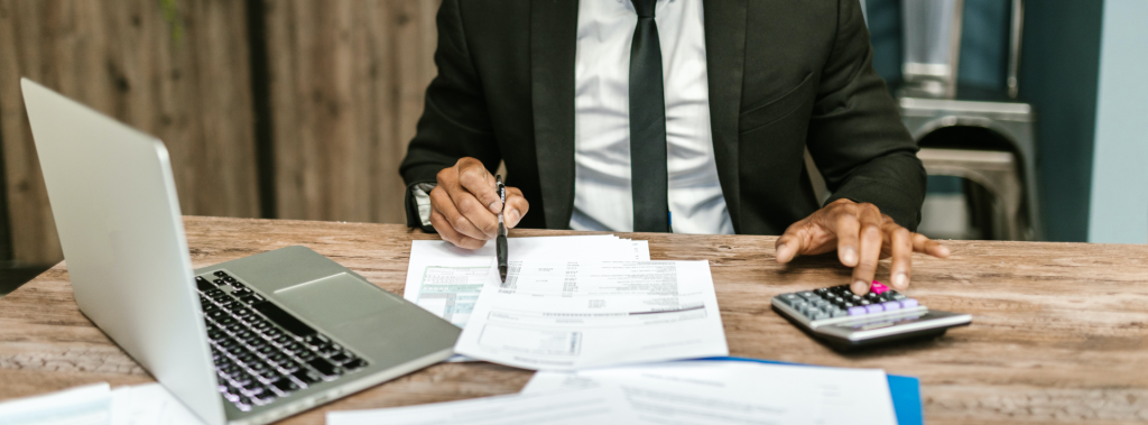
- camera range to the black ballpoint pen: 0.978m
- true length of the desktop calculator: 0.165m
